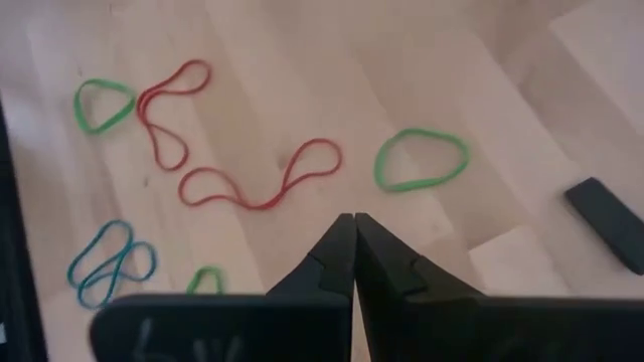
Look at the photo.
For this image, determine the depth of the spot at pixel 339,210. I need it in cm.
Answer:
The camera is 24.3 cm from the spot at pixel 339,210.
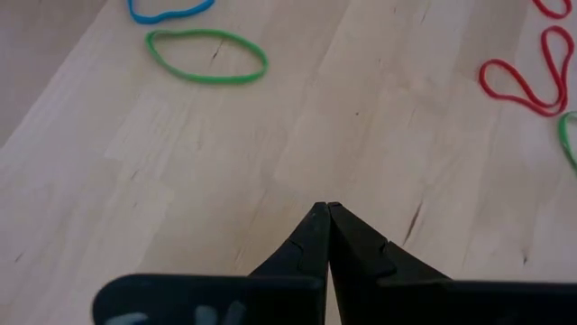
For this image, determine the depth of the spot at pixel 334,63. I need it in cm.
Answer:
The camera is 20.3 cm from the spot at pixel 334,63.
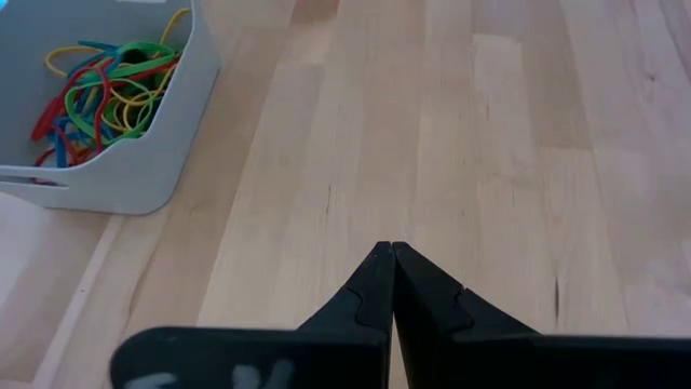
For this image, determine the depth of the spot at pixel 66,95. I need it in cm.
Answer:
The camera is 27.0 cm from the spot at pixel 66,95.
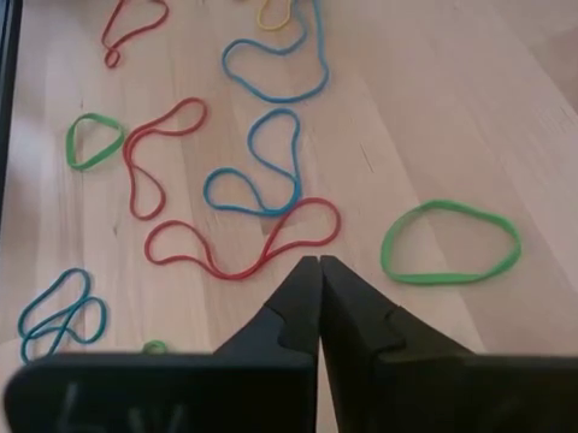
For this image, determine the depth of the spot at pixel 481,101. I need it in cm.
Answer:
The camera is 23.2 cm from the spot at pixel 481,101.
